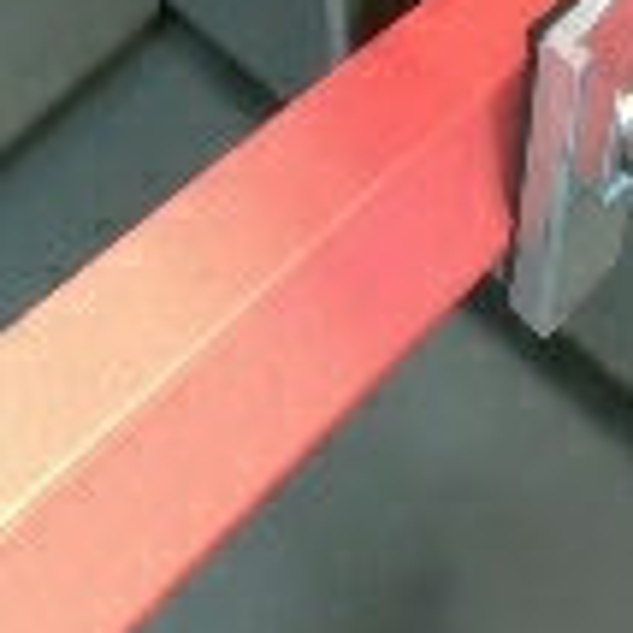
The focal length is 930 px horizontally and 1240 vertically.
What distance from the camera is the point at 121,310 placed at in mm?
117

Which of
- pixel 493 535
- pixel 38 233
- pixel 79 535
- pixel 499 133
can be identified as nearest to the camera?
pixel 79 535

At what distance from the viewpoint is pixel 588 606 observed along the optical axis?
0.241m

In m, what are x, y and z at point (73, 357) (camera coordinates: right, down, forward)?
(-0.029, 0.004, 0.113)

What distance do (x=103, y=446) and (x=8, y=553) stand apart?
0.043ft

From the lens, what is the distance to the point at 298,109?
135mm

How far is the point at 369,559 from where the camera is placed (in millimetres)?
252

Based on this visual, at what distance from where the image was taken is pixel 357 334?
0.429ft

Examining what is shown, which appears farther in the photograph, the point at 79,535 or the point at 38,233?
the point at 38,233

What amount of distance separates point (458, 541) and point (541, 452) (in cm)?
3.3

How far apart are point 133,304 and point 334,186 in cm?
2.9

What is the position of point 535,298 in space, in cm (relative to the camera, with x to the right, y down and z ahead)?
(3.4, -0.2, 14.3)

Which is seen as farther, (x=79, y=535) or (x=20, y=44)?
(x=20, y=44)

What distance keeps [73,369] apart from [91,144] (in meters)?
0.227

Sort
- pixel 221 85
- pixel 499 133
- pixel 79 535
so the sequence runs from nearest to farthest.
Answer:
pixel 79 535 < pixel 499 133 < pixel 221 85

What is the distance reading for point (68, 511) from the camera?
0.106 metres

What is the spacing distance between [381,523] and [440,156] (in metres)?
0.138

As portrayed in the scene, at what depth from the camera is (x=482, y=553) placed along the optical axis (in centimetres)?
25.0

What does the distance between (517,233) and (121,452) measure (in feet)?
0.223

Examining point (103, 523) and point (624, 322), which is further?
point (624, 322)

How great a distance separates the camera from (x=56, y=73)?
1.074 ft

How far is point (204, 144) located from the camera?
0.326m

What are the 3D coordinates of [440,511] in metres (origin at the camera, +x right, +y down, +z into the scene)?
(0.035, 0.041, 0.257)
